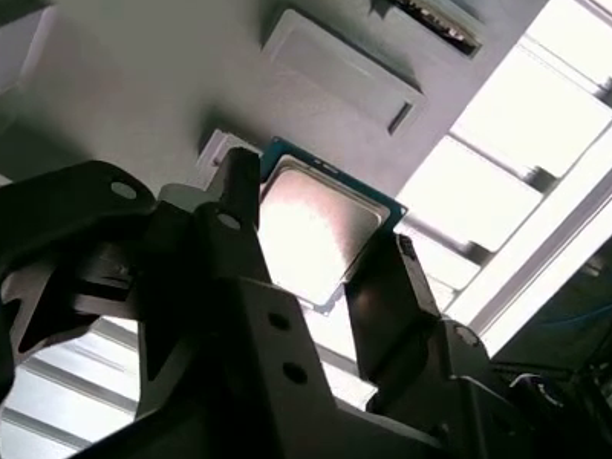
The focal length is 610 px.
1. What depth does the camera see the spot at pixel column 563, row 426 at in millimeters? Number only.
107
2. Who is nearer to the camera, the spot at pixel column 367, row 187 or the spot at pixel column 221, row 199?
spot at pixel column 221, row 199
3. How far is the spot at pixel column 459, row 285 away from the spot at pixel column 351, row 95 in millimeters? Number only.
104
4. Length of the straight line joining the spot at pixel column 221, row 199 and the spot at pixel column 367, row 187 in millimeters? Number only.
40
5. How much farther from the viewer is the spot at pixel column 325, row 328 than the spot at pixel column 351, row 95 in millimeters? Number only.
63
